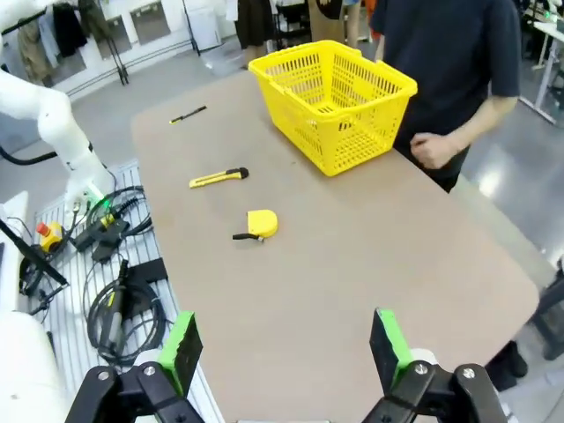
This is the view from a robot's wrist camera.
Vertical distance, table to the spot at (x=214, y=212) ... 0 cm
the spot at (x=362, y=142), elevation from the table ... 8 cm
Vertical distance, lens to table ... 50 cm
